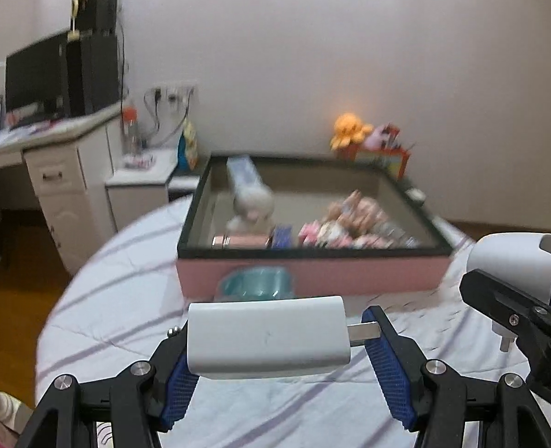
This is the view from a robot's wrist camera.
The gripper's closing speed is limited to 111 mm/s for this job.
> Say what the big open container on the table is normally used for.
It is normally used for holding and storing a collection of small items.
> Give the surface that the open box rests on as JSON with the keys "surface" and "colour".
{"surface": "table", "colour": "white"}
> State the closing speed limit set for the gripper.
111 mm/s
> So is the point located at (266, 335) further from the camera than 160 mm, would you say?
nope
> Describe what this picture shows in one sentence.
A black gripper holds a white cylindrical object above a pale table, where an open dark-rimmed box with assorted small items stands in front of a white wall and cabinets.
